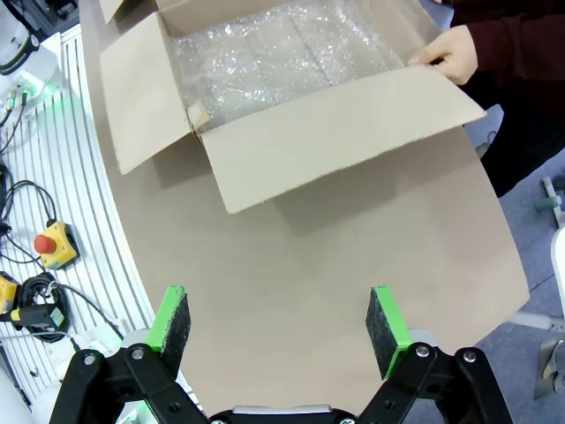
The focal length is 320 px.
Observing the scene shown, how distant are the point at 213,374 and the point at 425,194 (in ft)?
1.424

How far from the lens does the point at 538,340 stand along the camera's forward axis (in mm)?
1285

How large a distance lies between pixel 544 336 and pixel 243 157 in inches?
75.94

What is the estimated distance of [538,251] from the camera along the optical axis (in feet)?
4.448

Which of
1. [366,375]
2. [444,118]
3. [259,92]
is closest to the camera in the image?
[444,118]

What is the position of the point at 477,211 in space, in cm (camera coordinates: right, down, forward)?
(33.4, -1.2, 48.2)

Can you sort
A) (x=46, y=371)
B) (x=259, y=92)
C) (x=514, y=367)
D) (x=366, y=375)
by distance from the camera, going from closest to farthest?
(x=366, y=375) < (x=259, y=92) < (x=46, y=371) < (x=514, y=367)

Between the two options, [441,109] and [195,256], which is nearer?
[441,109]

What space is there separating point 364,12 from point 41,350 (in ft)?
3.277

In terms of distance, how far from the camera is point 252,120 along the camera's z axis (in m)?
0.393

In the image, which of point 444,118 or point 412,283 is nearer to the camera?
point 444,118

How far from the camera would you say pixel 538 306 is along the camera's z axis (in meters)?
1.313

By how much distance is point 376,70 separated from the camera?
1.619ft

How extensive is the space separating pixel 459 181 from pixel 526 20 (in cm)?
30.3

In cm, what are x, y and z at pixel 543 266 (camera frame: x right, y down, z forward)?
(144.3, 26.4, 134.3)

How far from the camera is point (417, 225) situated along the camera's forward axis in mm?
475

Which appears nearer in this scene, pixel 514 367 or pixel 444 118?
pixel 444 118

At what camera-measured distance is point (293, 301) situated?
0.454 m

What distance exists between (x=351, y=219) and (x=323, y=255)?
69 millimetres

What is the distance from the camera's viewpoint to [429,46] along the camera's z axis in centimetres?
39.3

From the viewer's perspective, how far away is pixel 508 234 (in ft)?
1.573

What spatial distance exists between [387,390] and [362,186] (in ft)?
1.384

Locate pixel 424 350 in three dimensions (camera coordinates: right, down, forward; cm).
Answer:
(4.9, 4.5, 9.7)
